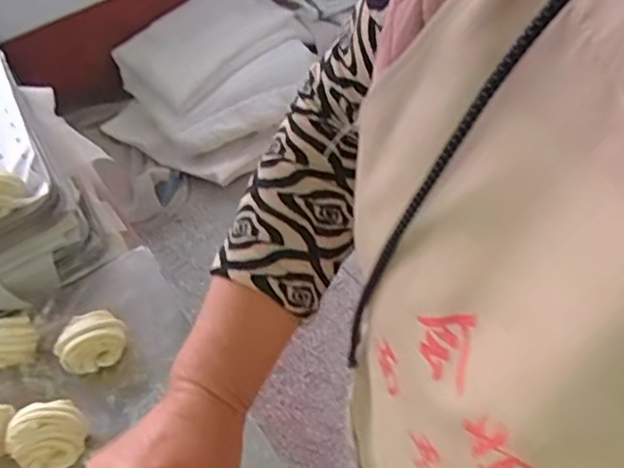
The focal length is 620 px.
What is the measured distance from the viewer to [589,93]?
0.616 ft

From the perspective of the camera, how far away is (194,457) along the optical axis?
1.171 ft

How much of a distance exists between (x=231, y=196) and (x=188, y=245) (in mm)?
209

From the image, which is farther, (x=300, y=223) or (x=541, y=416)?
(x=300, y=223)

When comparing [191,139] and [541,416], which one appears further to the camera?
[191,139]

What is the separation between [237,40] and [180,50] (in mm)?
179

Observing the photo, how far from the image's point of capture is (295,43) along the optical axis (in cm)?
197.5

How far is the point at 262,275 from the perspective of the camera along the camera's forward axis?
40.5cm

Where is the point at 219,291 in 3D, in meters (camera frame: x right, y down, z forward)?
(-0.061, 0.038, 0.416)

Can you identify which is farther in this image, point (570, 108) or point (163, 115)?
point (163, 115)

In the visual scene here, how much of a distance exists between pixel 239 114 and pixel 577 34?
1.728 m

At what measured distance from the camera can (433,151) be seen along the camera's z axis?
0.230 metres

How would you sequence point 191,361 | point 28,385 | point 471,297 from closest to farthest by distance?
point 471,297 → point 191,361 → point 28,385

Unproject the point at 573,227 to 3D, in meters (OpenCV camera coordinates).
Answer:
(0.078, -0.002, 0.180)

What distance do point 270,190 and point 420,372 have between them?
0.192 m

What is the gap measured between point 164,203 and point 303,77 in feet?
1.902

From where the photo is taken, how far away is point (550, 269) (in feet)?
0.619

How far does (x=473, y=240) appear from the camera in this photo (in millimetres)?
228

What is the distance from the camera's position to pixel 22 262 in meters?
0.791

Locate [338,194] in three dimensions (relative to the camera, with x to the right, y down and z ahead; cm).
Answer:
(1.8, -2.7, 41.6)

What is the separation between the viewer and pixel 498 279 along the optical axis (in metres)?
0.214

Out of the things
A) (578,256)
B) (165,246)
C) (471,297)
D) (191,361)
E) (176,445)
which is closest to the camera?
(578,256)

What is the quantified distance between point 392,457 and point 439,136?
0.609 ft
